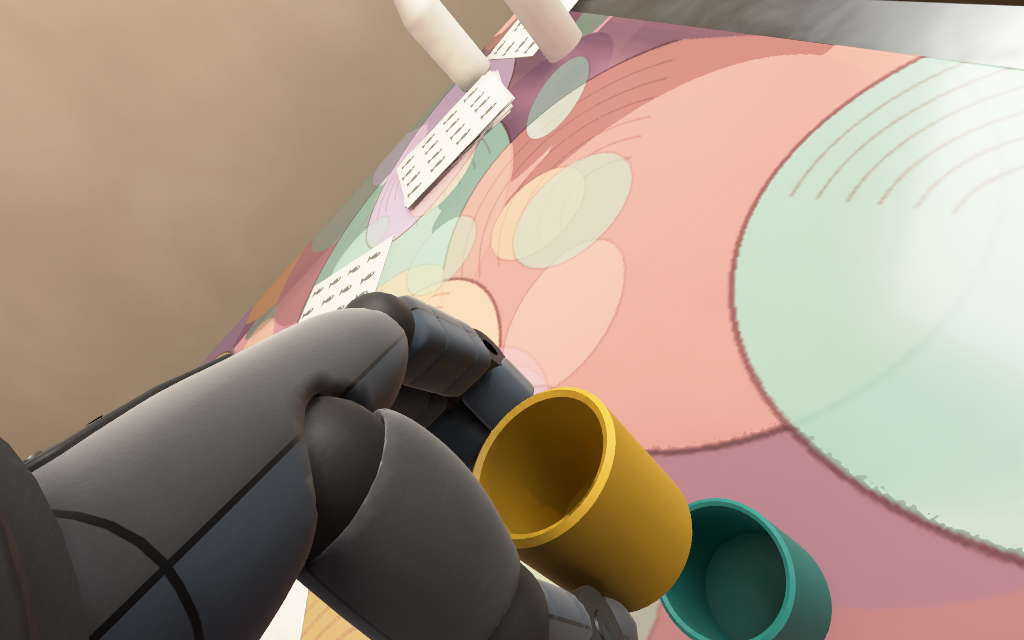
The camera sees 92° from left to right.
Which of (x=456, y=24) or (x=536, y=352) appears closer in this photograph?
(x=536, y=352)

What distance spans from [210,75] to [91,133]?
315 mm

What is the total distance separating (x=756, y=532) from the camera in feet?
0.75

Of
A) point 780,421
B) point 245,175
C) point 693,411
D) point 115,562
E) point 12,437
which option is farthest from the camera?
point 12,437

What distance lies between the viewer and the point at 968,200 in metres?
0.25

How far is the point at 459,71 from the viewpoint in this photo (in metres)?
0.83

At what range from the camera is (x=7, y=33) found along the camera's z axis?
105.0cm

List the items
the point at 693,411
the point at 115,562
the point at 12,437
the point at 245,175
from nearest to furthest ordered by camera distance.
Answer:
1. the point at 115,562
2. the point at 693,411
3. the point at 245,175
4. the point at 12,437

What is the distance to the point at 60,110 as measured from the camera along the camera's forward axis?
1.15 metres

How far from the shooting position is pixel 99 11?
1074mm

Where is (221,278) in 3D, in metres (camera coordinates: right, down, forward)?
(-0.863, -0.123, 1.466)

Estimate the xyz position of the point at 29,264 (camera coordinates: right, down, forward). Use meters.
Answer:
(-1.266, -0.146, 1.295)

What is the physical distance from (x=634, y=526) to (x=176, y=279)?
1.66 meters

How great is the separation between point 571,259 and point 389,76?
1125mm

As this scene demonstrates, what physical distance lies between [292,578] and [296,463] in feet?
0.04

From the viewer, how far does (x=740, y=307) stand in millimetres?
301

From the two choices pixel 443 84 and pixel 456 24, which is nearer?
pixel 456 24

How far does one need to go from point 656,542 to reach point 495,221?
1.559 ft

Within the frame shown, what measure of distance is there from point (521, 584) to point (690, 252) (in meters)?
0.31

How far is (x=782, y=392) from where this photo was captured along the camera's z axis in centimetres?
25.9

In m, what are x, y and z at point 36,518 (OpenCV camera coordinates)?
(-0.039, 0.016, 0.041)

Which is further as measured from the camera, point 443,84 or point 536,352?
point 443,84

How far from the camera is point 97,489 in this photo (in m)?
0.05
